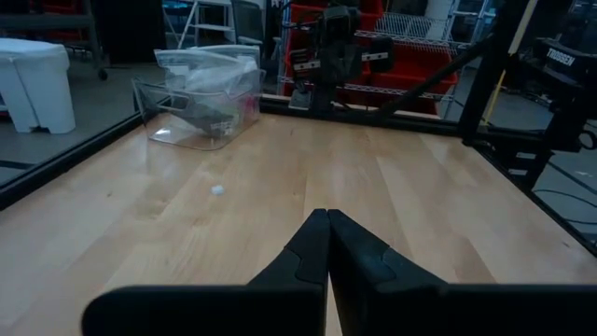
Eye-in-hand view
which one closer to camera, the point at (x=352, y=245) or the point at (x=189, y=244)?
The point at (x=352, y=245)
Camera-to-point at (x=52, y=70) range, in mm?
Around 2173mm
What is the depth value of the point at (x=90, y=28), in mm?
Around 3608mm
